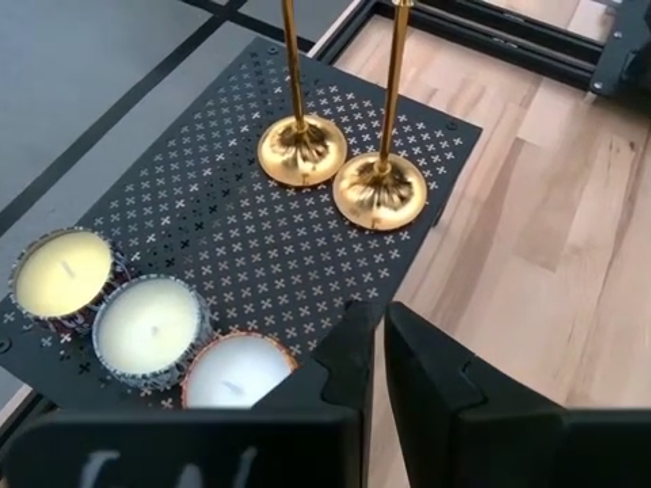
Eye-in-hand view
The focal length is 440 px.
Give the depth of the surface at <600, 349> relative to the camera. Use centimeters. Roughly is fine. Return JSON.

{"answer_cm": 40}

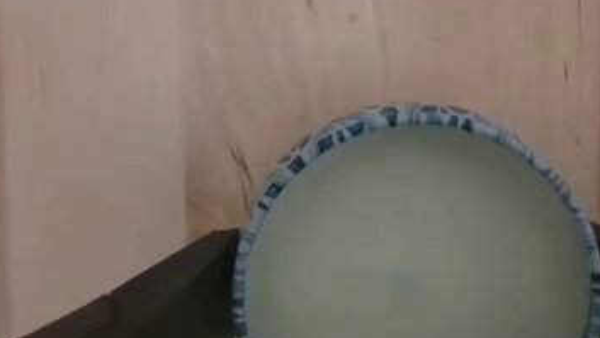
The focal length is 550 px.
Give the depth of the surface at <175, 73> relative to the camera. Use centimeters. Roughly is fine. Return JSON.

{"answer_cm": 13}

